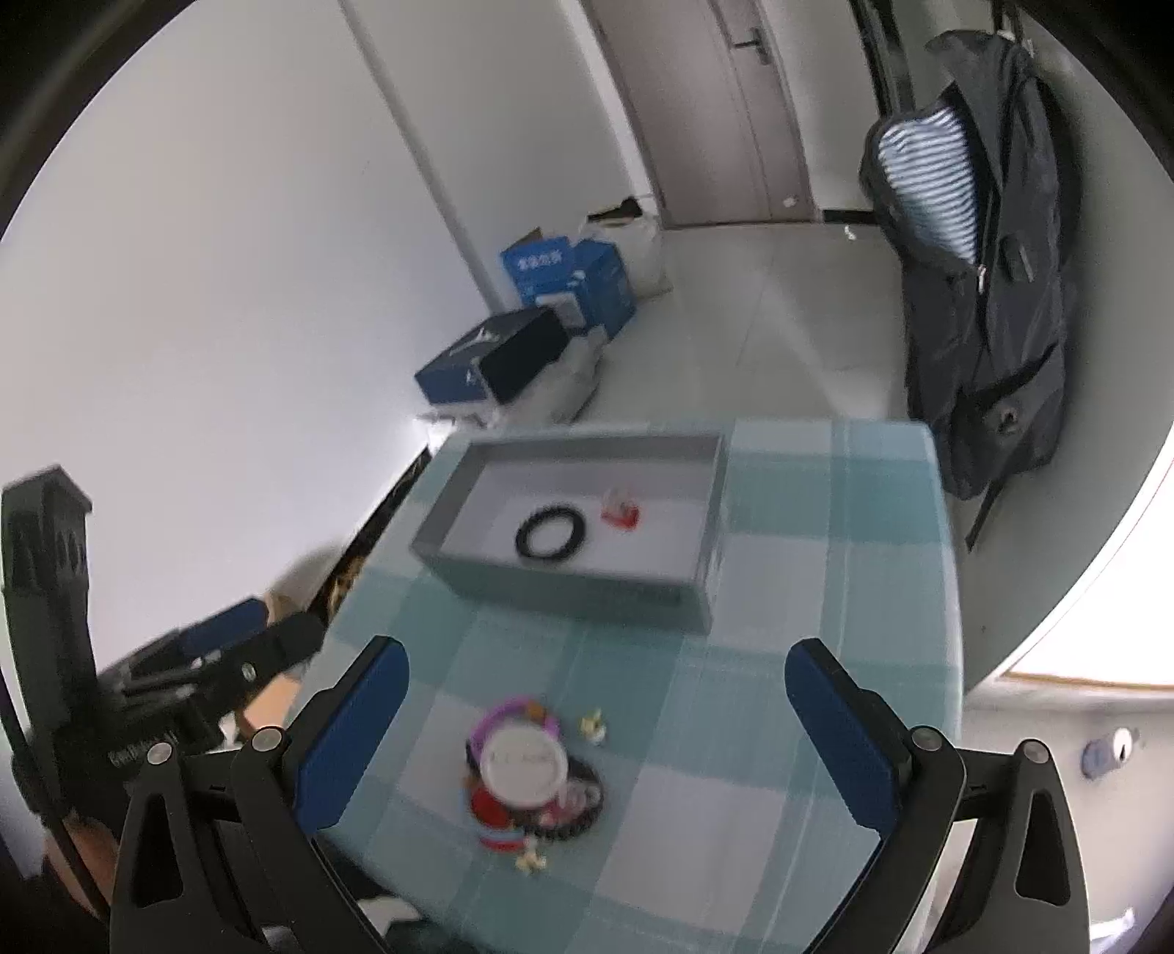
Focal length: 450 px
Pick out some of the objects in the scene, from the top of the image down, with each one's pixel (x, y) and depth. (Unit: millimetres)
1. white plastic bag: [639, 241], 1361 mm
2. blue cardboard box: [585, 282], 1250 mm
3. blue cardboard box: [492, 362], 1008 mm
4. white plastic bag: [558, 393], 1088 mm
5. small red object: [619, 510], 304 mm
6. black beaded bracelet: [544, 515], 331 mm
7. gray open box: [662, 572], 272 mm
8. purple hair tie: [516, 707], 242 mm
9. white round lid: [522, 765], 194 mm
10. black beaded bracelet: [580, 774], 201 mm

